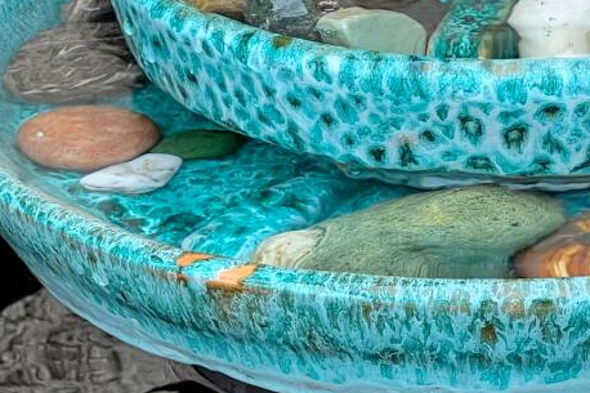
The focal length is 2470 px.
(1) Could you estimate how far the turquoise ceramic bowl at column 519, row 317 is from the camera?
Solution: 0.745 m
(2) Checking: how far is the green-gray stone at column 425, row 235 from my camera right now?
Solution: 0.796 m
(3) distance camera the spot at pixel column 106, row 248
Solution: 0.781 m
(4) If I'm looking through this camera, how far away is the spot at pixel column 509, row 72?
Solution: 0.785 m
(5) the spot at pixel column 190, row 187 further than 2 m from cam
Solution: No
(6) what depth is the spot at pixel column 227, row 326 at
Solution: 0.774 m
